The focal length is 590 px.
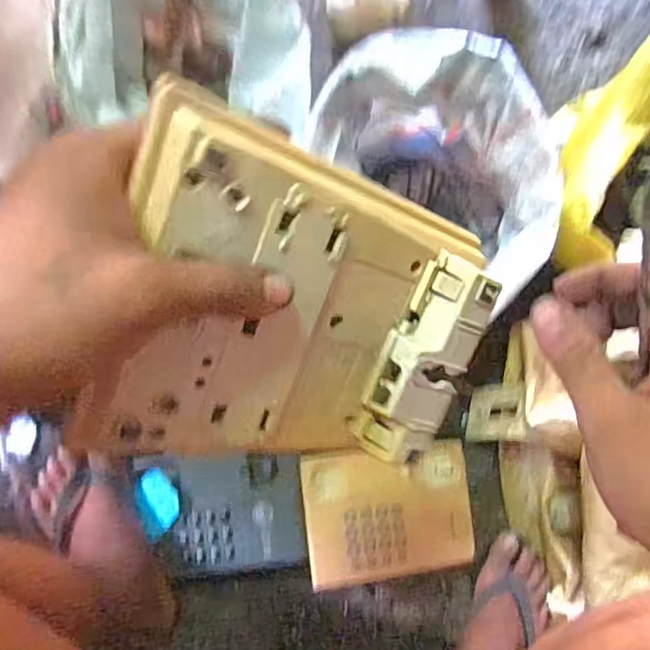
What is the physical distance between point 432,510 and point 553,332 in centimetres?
49.2

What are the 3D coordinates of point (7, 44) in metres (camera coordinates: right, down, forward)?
(-0.297, -0.261, 0.699)

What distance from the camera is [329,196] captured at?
0.26m

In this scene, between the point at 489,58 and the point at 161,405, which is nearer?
the point at 161,405

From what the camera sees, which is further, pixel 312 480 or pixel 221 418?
pixel 312 480

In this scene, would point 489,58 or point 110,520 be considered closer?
point 489,58

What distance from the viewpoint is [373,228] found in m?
0.28

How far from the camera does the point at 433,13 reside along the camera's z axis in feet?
2.90

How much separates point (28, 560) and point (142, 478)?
311mm

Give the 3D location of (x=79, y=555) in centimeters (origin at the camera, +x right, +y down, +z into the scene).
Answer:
(-26.4, 25.6, 67.5)

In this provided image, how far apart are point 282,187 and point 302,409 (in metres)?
0.11

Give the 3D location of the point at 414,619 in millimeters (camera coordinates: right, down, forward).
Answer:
(108, 367, 686)

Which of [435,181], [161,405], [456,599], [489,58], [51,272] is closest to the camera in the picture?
[51,272]

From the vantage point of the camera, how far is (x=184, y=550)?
689mm

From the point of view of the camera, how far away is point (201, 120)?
0.24m

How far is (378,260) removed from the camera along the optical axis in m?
0.29

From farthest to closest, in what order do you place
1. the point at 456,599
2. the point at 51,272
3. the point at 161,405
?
the point at 456,599, the point at 161,405, the point at 51,272

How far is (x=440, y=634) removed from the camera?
0.68 m

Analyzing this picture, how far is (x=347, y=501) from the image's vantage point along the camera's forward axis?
673 millimetres

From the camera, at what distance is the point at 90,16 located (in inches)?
24.33

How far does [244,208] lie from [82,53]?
455mm

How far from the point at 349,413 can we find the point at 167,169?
14.9 cm

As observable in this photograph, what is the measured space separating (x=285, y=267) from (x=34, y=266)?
0.09 meters
